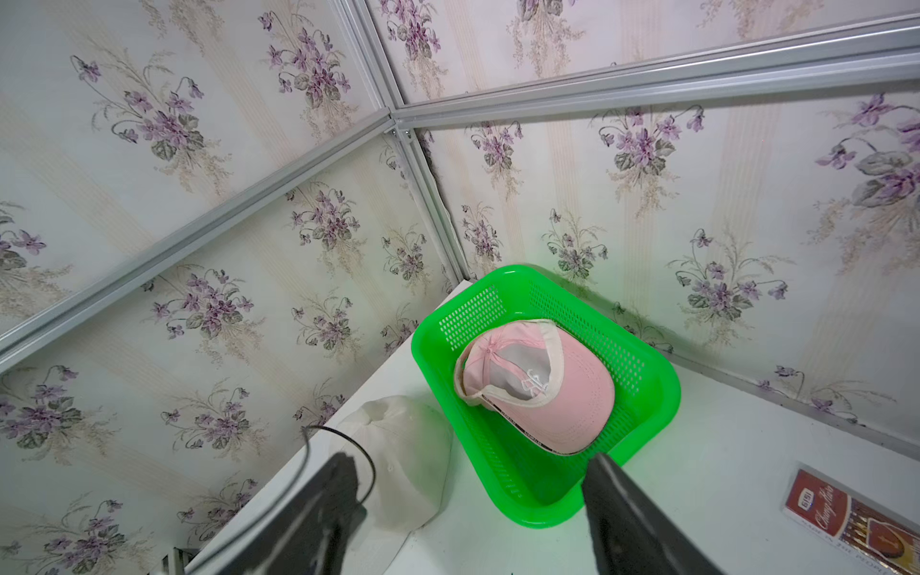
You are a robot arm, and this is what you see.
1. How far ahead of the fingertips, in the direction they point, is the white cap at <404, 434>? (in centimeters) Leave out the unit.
24.8
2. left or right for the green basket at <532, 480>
right
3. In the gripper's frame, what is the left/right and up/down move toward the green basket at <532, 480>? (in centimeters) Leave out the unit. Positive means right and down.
9.3, 33.5
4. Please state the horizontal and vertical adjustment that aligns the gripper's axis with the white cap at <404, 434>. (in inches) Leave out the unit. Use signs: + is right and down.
-3.3, 11.0
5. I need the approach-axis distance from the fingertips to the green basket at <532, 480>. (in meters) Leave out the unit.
0.225
